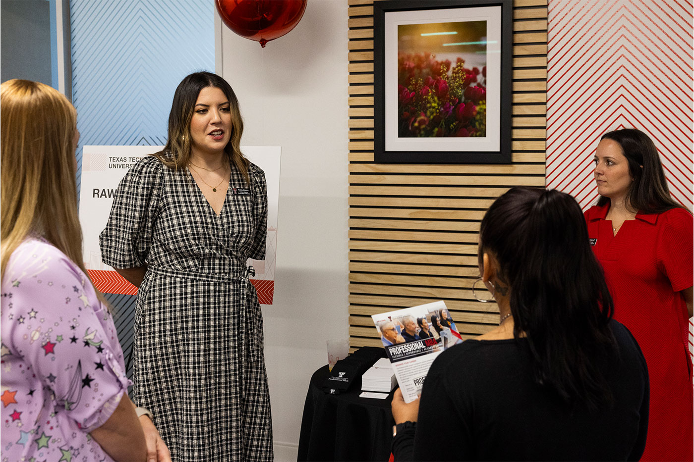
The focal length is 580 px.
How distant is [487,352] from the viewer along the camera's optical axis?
1125 mm

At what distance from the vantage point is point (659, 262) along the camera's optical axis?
2424mm

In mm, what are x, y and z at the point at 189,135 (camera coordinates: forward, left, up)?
(2561, 689, 419)

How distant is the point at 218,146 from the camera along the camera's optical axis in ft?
8.36

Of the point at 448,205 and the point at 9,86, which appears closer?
the point at 9,86

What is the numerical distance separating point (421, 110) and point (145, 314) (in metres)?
1.90

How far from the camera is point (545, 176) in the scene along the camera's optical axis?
324 cm

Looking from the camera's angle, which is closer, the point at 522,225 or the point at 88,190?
the point at 522,225

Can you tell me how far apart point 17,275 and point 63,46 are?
359 cm

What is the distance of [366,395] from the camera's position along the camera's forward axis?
254cm

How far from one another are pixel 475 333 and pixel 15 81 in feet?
9.16

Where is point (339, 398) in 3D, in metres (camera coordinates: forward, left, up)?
(2.53, 0.03, -0.73)

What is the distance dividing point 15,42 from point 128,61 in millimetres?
759

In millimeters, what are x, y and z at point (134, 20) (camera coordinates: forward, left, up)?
(4035, 1466, 1457)

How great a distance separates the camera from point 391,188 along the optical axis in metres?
3.50

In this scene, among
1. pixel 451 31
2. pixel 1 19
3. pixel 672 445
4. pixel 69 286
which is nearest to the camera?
pixel 69 286

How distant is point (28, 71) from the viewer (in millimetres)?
4062

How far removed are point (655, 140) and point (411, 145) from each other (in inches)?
51.2

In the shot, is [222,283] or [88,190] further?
[88,190]

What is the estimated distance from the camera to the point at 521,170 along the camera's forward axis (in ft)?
10.7

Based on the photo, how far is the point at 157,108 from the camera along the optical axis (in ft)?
13.2

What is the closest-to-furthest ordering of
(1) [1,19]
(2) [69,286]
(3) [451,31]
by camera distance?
(2) [69,286]
(3) [451,31]
(1) [1,19]

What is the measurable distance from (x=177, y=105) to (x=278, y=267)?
1436 mm
